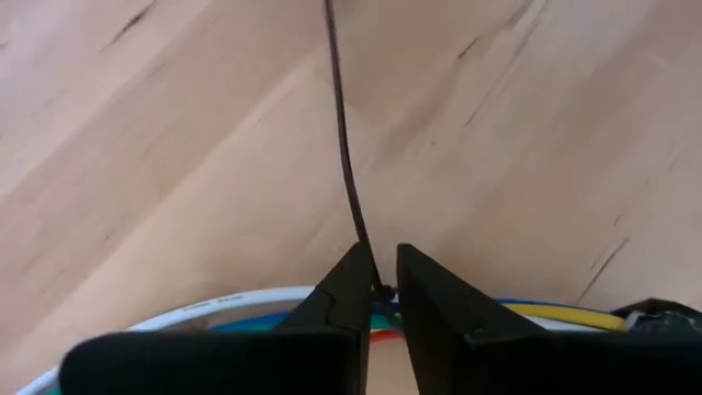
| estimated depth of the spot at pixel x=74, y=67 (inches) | 5.3 |
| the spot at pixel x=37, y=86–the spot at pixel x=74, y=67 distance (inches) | 0.6 |
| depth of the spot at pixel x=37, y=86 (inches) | 5.2 |
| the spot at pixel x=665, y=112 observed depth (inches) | 5.6 |
